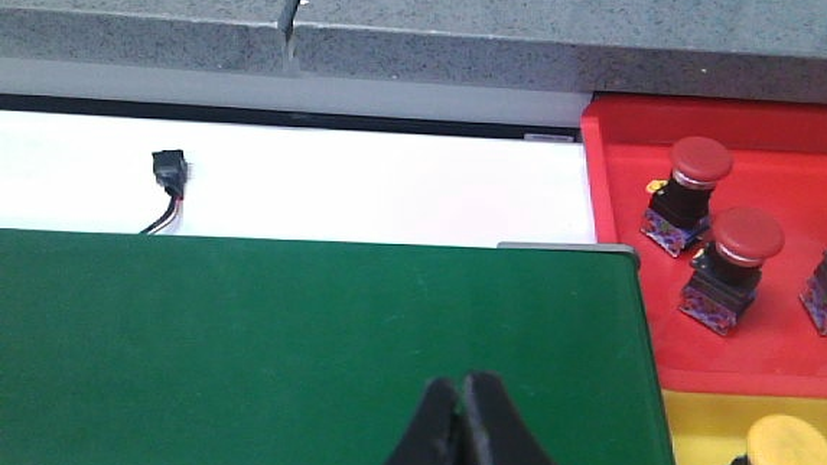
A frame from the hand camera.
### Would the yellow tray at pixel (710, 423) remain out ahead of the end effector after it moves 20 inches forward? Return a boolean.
False

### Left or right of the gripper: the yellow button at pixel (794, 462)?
Right

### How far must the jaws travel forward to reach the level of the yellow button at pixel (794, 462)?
15.4 centimetres

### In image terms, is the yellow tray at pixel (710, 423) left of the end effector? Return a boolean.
False

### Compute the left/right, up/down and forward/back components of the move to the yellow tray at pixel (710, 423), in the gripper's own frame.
13.3 centimetres to the right, 16.0 centimetres down, 23.2 centimetres forward

